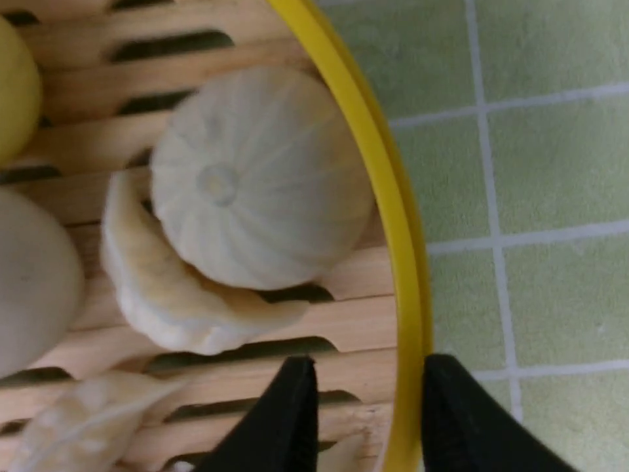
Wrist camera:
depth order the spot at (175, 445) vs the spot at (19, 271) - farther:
the spot at (175, 445)
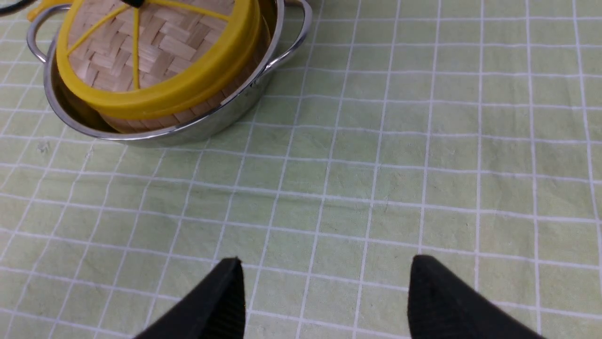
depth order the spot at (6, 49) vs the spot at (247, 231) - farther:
the spot at (6, 49)
